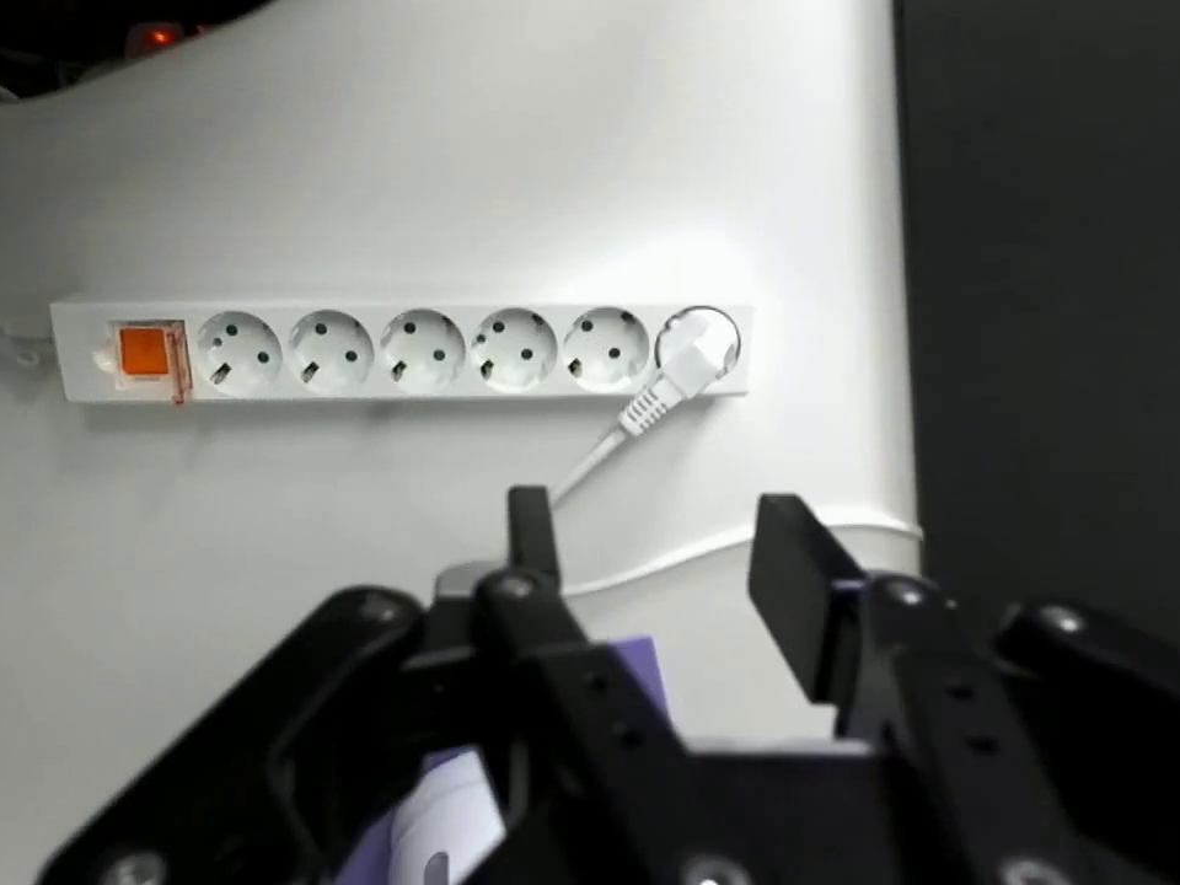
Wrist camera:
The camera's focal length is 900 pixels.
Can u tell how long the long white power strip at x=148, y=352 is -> 28.2cm
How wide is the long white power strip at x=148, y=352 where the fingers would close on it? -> 4.6cm
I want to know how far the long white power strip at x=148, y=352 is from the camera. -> 42.5cm
